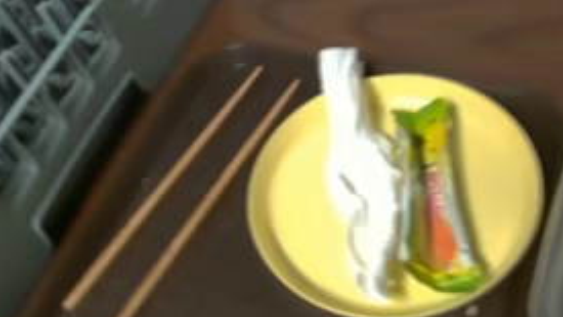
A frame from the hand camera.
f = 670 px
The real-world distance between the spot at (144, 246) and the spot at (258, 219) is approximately 9 cm.
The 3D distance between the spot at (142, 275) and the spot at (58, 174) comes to 10 cm.
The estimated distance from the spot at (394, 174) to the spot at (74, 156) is 24 cm.
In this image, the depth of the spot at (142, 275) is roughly 46 cm.
